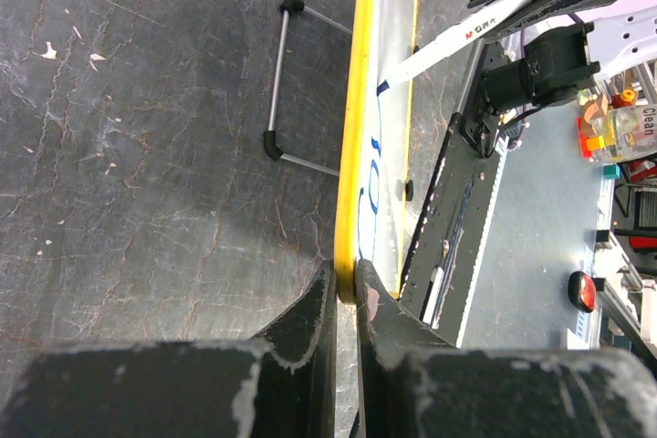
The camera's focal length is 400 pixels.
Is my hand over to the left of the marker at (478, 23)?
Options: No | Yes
Yes

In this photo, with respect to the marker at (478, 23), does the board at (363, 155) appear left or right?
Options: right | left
left

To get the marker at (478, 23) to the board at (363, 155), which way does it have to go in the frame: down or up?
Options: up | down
down

